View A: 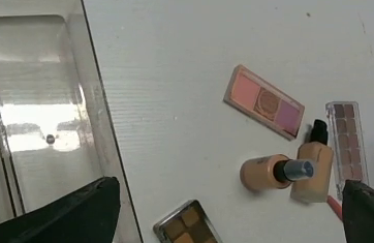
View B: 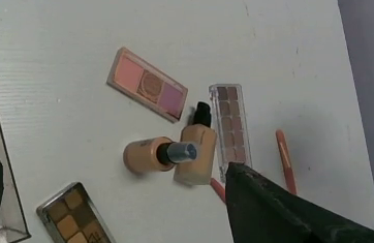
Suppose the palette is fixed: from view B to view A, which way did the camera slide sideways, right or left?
left

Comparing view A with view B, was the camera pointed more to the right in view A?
no

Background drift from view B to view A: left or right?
right

